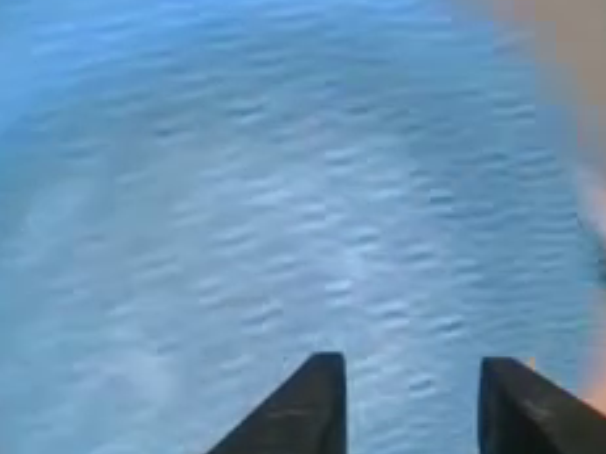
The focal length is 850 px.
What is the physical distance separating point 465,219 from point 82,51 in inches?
2.92

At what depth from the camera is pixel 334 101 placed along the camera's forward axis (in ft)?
0.515

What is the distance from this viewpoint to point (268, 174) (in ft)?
0.510

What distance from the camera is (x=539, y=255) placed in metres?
0.145

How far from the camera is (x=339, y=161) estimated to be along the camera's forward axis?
0.155 meters

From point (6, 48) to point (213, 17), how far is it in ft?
0.122

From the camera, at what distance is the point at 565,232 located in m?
0.145

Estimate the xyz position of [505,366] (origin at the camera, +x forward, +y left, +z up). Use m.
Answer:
(0.099, -0.024, -0.016)

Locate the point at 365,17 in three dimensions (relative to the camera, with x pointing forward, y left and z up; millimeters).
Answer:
(158, -12, 38)

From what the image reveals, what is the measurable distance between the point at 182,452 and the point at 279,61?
0.071m

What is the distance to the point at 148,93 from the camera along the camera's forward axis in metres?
0.156

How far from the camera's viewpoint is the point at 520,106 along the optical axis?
15.3 cm

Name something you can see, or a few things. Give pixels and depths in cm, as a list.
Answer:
- light blue bowl (234, 219): 15.4 cm

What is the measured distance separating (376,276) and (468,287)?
0.052 feet

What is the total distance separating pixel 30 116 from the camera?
15.4cm
